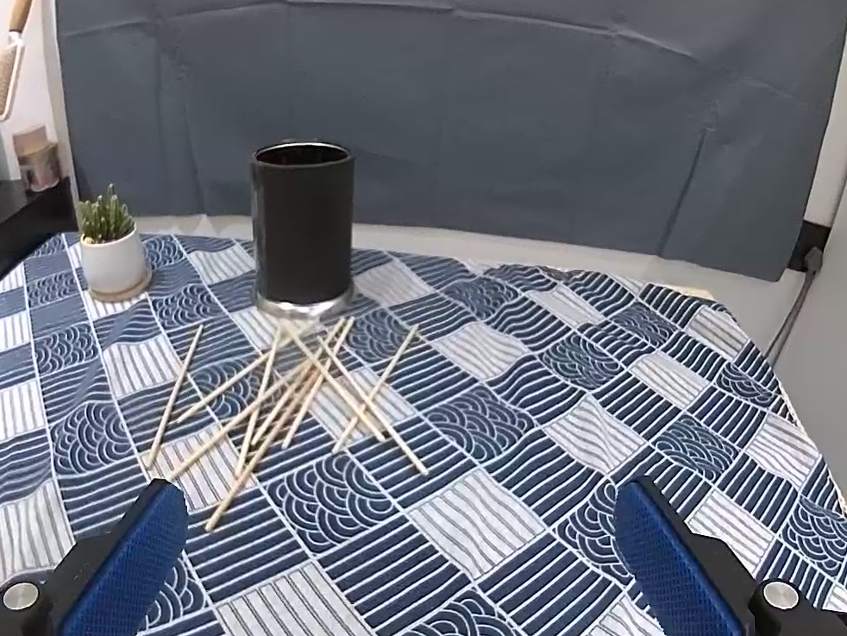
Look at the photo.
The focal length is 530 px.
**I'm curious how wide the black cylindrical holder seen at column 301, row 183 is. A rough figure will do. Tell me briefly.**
About 10 centimetres.

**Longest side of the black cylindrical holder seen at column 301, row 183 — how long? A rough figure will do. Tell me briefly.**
Roughly 19 centimetres at its longest.

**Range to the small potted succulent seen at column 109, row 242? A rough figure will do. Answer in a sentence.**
That's 54 centimetres.

